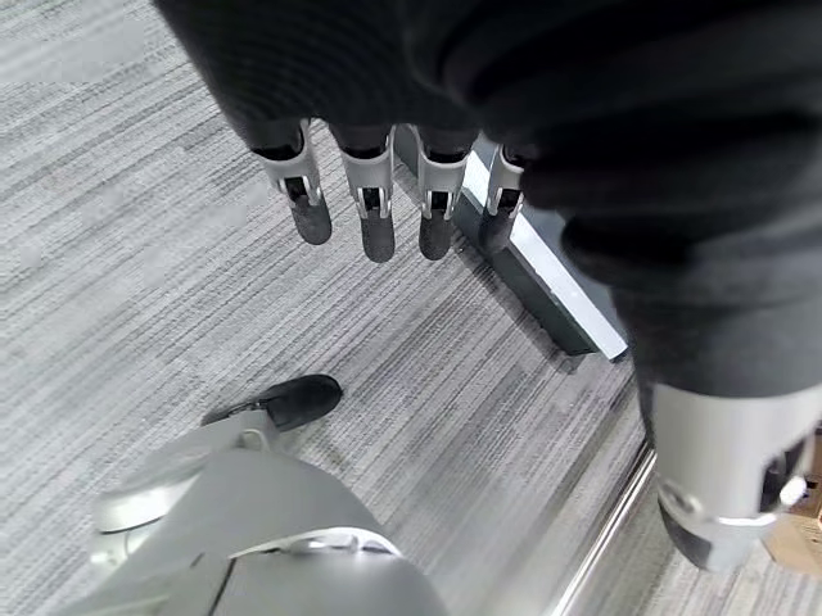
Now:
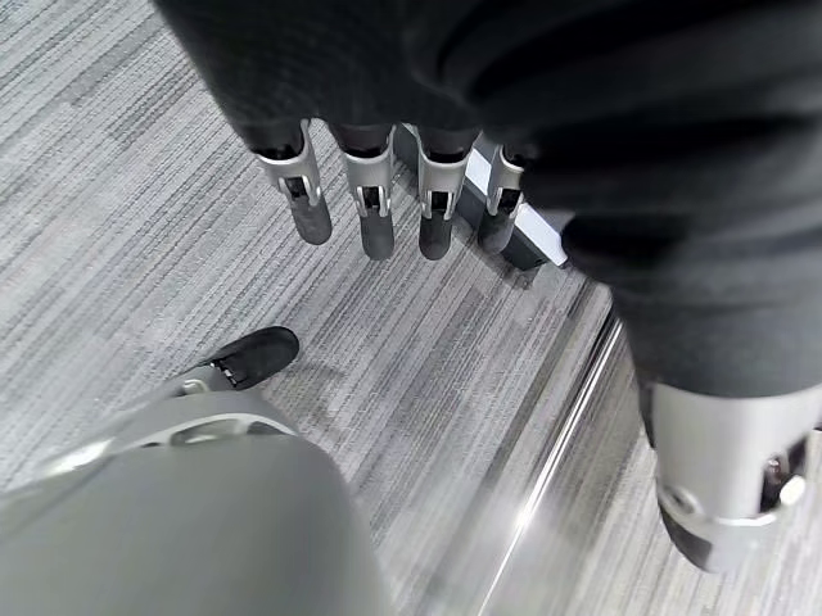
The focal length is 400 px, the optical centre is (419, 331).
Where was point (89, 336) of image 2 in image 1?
[151, 358]
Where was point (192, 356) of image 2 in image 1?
[240, 391]
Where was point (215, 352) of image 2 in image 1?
[261, 391]
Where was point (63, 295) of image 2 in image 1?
[138, 316]
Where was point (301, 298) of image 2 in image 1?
[350, 350]
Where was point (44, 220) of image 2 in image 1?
[137, 246]
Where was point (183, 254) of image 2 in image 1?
[253, 295]
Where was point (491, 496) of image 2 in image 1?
[509, 591]
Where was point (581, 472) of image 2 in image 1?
[608, 582]
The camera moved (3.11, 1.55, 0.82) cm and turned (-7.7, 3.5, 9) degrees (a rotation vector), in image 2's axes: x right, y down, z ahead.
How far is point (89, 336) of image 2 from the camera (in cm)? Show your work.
Match in image 1: (151, 358)
Lens distortion: small
Corrected for the turn = (151, 358) rotated by (7.7, -3.5, -9) degrees = (120, 350)
Shift in x = 120 − 89 = 31 px
Pixels from centre = 120 − 419 = -299 px
Depth = (focal length × move right − pixels from centre × move ahead) / shift = (400 × 3.11 − (-299) × 0.82) / 31 = (1244 − (-245.18)) / 31 = 1489.18 / 31 = 48.0 cm
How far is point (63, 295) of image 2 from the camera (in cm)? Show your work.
Match in image 1: (138, 316)
Lens distortion: small
Corrected for the turn = (138, 316) rotated by (7.7, -3.5, -9) degrees = (95, 309)
Shift in x = 95 − 63 = 32 px
Pixels from centre = 95 − 419 = -324 px
Depth = (focal length × move right − pixels from centre × move ahead) / shift = (400 × 3.11 − (-324) × 0.82) / 32 = (1244 − (-265.68)) / 32 = 1509.68 / 32 = 47.2 cm
